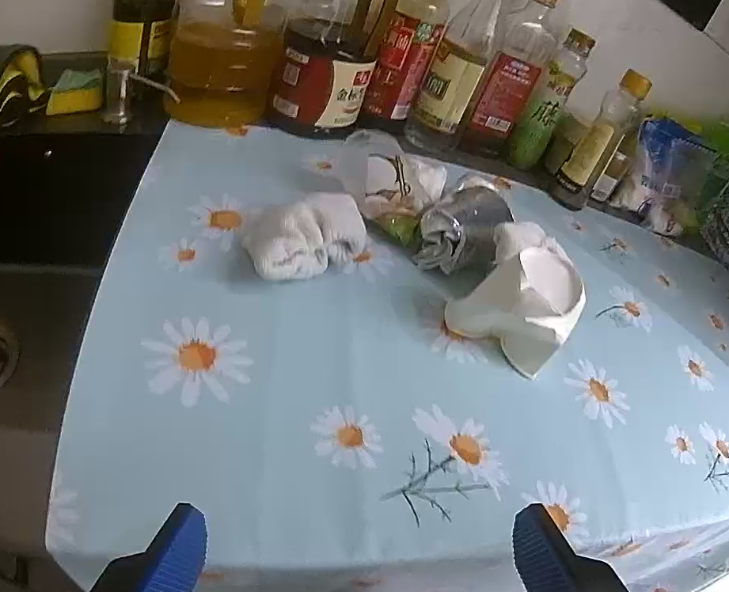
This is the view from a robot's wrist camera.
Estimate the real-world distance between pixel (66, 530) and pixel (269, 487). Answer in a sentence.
The straight-line distance between pixel (66, 530) and pixel (269, 487) is 11.1 centimetres.
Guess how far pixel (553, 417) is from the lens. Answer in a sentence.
The camera sees pixel (553, 417) at a depth of 32.9 centimetres.
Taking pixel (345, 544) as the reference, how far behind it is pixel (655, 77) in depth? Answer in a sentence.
Relative to the camera, pixel (655, 77) is deeper than pixel (345, 544) by 33.4 centimetres.
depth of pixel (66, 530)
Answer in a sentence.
The depth at pixel (66, 530) is 18.7 centimetres.
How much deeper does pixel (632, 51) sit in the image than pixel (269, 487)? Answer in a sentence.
Relative to pixel (269, 487), pixel (632, 51) is further back by 29.9 centimetres.
